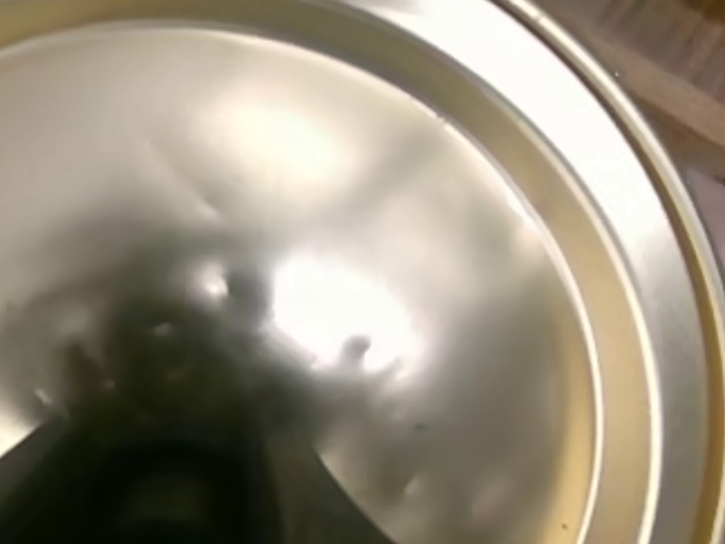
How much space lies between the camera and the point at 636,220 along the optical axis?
139mm

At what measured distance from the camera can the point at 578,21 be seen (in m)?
0.205

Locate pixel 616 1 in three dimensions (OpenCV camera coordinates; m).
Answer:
(0.058, -0.063, 0.205)

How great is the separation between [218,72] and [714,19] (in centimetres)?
13.2

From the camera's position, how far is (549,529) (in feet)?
0.484

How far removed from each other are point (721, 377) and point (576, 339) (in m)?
0.023

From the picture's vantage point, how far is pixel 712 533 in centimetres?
14.7

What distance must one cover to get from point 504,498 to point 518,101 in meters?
0.064

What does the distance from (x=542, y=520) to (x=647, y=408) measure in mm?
25

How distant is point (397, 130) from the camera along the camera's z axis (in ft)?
0.444

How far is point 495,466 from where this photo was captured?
145 mm

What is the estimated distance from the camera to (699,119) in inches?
7.71

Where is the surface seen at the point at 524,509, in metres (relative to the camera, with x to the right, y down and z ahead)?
(0.026, 0.039, 0.147)

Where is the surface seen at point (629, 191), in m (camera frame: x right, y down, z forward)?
(0.041, -0.012, 0.138)

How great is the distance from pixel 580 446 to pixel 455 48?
67mm

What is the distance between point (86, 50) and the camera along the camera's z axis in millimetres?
128

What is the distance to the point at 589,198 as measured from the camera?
5.45 inches
